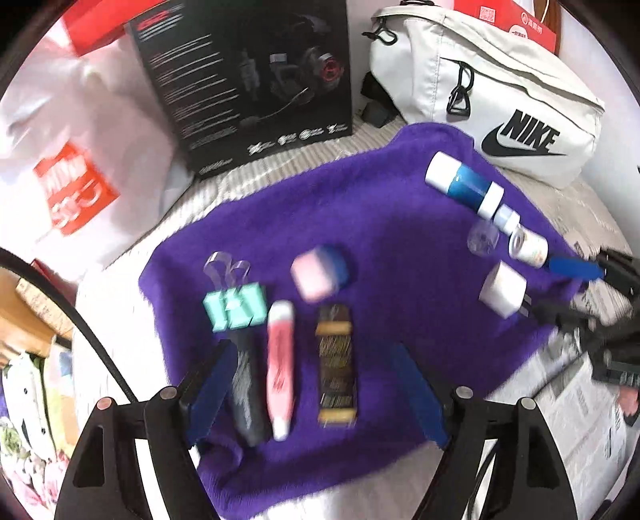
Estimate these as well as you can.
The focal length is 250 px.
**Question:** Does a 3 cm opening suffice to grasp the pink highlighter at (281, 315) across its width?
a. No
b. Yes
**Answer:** b

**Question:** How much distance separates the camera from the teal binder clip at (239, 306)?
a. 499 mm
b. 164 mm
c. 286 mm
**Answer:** b

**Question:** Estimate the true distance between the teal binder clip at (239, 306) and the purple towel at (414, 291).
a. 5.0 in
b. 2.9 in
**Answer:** a

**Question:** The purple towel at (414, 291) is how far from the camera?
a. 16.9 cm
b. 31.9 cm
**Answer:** a

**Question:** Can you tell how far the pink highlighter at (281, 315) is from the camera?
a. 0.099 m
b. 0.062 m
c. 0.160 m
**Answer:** c

